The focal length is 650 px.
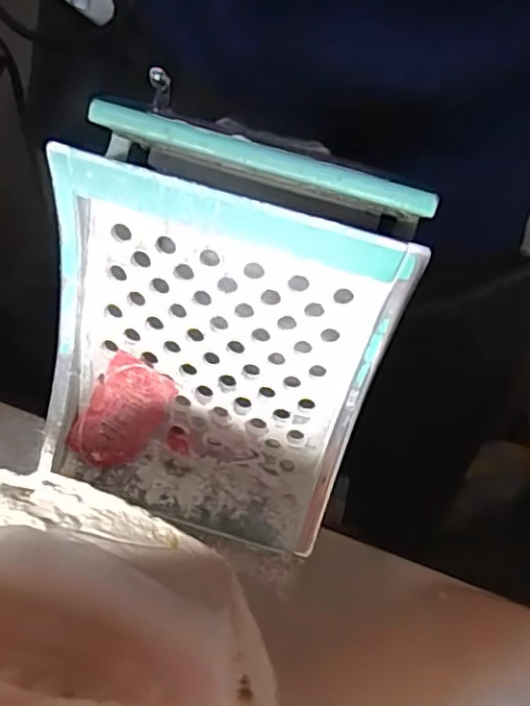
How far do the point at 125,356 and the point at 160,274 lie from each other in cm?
2.5

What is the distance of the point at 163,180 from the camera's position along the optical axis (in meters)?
0.124

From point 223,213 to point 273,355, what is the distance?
40 millimetres

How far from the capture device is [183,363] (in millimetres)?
158

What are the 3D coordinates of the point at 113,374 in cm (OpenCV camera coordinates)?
(-3.8, 0.5, 16.2)

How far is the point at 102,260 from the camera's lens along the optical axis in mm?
148

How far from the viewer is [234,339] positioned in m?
0.152

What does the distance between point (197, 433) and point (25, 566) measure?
7.5cm

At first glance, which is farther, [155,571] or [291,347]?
[291,347]

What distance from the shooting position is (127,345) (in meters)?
0.158

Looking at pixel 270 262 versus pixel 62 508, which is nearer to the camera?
pixel 62 508

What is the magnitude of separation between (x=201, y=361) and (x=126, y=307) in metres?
0.022

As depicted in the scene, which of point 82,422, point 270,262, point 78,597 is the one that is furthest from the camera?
point 82,422

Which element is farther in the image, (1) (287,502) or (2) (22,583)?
(1) (287,502)

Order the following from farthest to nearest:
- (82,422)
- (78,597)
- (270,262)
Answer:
(82,422)
(270,262)
(78,597)

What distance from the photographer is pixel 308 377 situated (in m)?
0.154

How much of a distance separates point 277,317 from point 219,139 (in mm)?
39

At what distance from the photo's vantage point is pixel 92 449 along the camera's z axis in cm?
16.9

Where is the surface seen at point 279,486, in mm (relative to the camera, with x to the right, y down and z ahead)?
(4, 35, 169)

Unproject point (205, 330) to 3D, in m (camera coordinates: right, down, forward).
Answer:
(-0.014, -0.005, 0.153)

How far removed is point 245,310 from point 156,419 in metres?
0.040

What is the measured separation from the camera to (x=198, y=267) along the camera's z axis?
0.144 metres

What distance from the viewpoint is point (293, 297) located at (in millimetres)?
144
